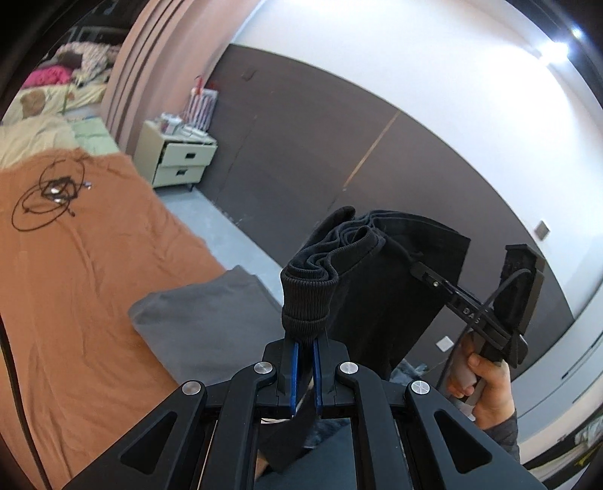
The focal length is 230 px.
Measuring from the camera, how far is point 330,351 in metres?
0.089

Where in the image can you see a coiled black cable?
(49,199)

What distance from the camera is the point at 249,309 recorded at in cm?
42.5

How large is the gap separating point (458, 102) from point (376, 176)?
0.613 m

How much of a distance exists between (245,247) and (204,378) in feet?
3.697

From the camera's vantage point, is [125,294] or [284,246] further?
[284,246]

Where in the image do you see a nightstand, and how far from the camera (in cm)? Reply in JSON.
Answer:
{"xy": [176, 158], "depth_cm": 109.8}

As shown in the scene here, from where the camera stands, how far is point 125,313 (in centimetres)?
31.9

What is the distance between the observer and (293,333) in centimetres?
9.8

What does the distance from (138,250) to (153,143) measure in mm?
984

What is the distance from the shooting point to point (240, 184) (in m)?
1.344

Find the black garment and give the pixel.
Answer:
[381, 286]

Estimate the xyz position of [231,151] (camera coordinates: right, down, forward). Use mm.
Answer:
(-450, -690, 1299)

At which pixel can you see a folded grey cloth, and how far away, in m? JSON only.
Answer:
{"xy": [203, 320], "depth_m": 0.358}

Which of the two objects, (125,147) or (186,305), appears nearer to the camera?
(186,305)

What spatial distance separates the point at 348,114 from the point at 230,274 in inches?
38.94

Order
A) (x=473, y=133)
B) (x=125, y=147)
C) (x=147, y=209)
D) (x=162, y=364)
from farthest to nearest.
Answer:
(x=125, y=147) > (x=473, y=133) > (x=147, y=209) > (x=162, y=364)

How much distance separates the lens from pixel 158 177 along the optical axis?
109.0 centimetres

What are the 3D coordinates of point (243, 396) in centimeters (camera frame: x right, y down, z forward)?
(-1.9, 4.3, 6.3)

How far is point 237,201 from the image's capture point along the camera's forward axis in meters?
1.388

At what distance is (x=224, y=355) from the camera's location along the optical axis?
0.335 m
